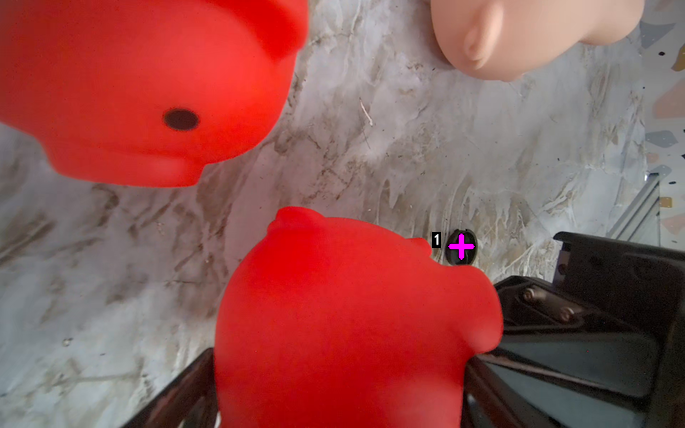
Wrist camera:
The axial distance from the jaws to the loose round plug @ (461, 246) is 12.5 centimeters.
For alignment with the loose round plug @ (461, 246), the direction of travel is right.
